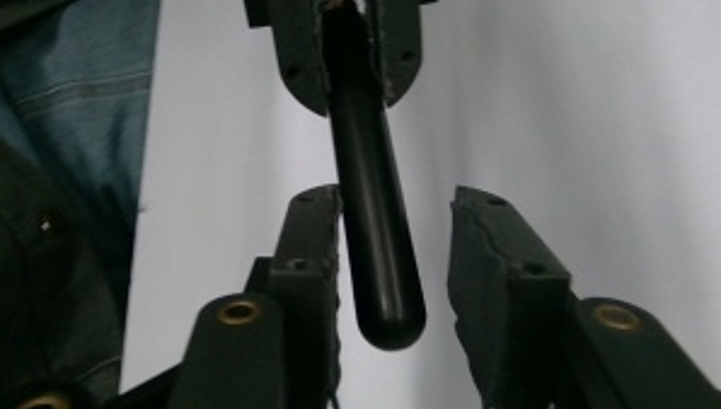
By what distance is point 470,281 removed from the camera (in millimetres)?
87

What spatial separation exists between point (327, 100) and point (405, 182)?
8.2 centimetres

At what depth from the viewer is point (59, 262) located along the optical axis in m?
0.265

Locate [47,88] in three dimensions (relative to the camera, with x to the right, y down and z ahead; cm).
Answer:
(-18.4, -6.8, 29.9)

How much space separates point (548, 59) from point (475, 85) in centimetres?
3.1

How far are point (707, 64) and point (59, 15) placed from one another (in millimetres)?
342

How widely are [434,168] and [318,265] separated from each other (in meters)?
0.123

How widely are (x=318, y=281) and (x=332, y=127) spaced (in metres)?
0.045

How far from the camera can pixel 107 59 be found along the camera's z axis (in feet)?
1.000

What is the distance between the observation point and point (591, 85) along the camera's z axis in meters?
0.201

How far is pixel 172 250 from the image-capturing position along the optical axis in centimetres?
18.1

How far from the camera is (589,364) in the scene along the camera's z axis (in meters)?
0.064

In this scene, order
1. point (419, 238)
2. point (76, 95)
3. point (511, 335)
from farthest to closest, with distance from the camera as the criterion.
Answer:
point (76, 95) > point (419, 238) > point (511, 335)

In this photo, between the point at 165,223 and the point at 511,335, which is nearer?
the point at 511,335

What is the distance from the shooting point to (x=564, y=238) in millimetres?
182

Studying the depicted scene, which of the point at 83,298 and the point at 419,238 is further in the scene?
the point at 83,298

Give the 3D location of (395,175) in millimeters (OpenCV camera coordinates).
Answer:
(7, -6, 102)

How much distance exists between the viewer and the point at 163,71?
0.202 metres

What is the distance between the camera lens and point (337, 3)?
0.117 meters

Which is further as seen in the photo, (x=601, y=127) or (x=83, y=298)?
(x=83, y=298)

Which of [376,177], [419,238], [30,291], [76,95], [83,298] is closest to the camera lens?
[376,177]

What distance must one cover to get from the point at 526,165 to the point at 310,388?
0.452 ft

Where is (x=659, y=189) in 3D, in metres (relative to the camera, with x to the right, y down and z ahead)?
(0.105, -0.005, 0.187)
